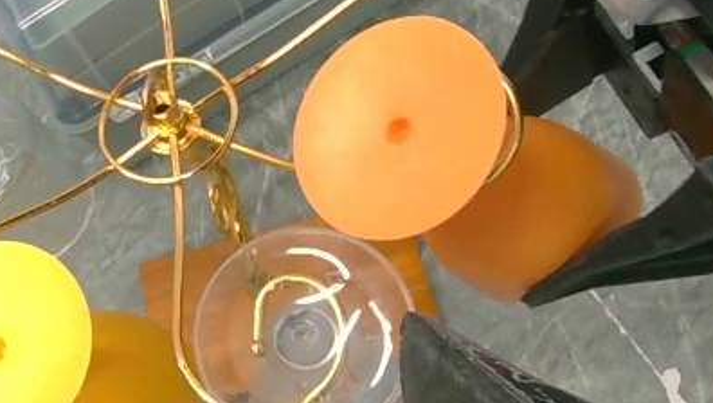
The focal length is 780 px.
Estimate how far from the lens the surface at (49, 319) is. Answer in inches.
9.8 inches

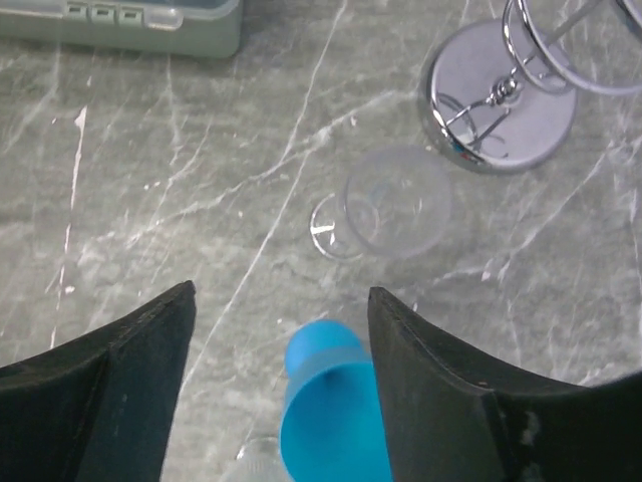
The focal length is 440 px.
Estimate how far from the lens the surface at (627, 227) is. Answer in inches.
17.3 inches

